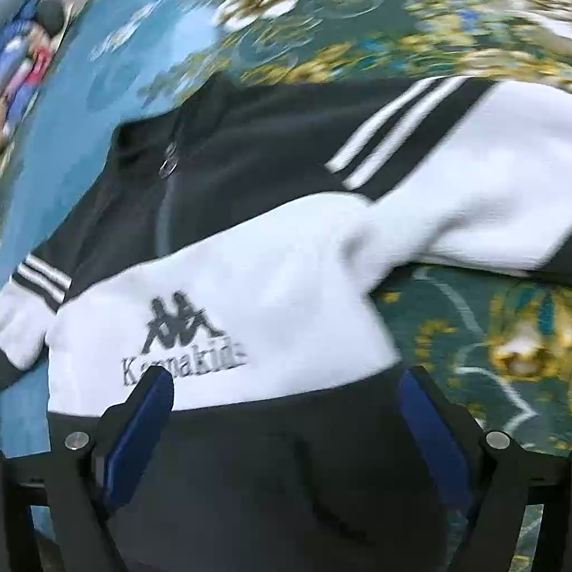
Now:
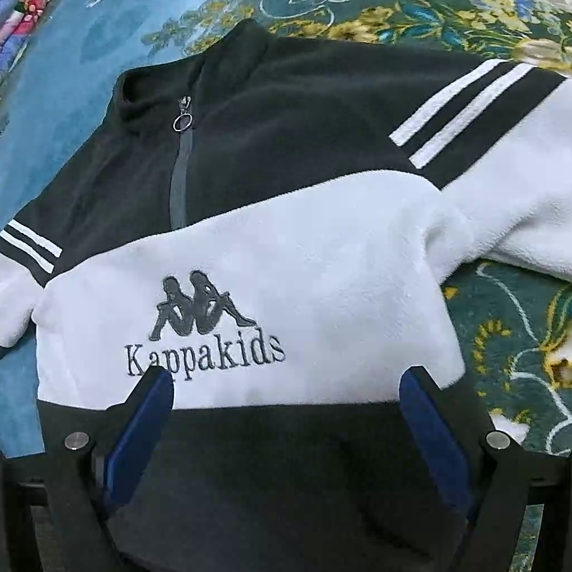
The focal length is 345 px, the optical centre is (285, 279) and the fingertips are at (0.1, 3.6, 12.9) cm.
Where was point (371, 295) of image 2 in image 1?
[315, 302]
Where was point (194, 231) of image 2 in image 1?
[175, 258]
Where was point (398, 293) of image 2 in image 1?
[335, 299]
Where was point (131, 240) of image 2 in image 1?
[125, 268]
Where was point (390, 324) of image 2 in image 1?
[331, 326]
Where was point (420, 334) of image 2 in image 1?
[353, 333]
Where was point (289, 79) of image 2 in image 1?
[252, 121]
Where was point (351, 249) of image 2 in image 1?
[301, 263]
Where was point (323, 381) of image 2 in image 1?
[280, 379]
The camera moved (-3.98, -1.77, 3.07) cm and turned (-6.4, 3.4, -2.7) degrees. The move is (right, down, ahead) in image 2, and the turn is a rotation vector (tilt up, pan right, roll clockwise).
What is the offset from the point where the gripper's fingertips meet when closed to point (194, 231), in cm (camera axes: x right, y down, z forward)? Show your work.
In image 1: (175, 258)
Lens distortion: small
Corrected for the turn = (175, 258) rotated by (6.4, -3.4, 2.7) degrees = (152, 212)
Disparity in x = 152 - 194 = -42 px
Pixels from centre = 152 - 285 = -133 px
Depth = (focal length · move right - pixels from centre · move ahead) / disparity = (345 · (-3.98) - (-133) · 3.07) / (-42) = (-1373.1 - (-408.31)) / (-42) = -964.79 / (-42) = 23.0 cm
Right of the camera ≈ -6.2 cm
Down from the camera ≈ -3.3 cm
From the fingertips = (right, down, depth) - fingertips = (-6.2, -3.3, 23.0) - (0.1, 3.6, 12.9) = (-6.3, -6.9, 10.1) cm
Between the fingers? no
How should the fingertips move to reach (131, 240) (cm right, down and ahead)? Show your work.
In image 1: (125, 268)
Lens distortion: large, but it has little effect on this depth
Corrected for the turn = (125, 268) rotated by (6.4, -3.4, 2.7) degrees = (99, 220)
Disparity in x = 99 - 131 = -32 px
Pixels from centre = 99 - 285 = -186 px
Depth = (focal length · move right - pixels from centre · move ahead) / disparity = (345 · (-3.98) - (-186) · 3.07) / (-32) = (-1373.1 - (-571.02)) / (-32) = -802.08 / (-32) = 25.1 cm
Right of the camera ≈ -12.0 cm
Down from the camera ≈ -3.1 cm
From the fingertips = (right, down, depth) - fingertips = (-12.0, -3.1, 25.1) - (0.1, 3.6, 12.9) = (-12.1, -6.7, 12.2) cm
Between the fingers? no
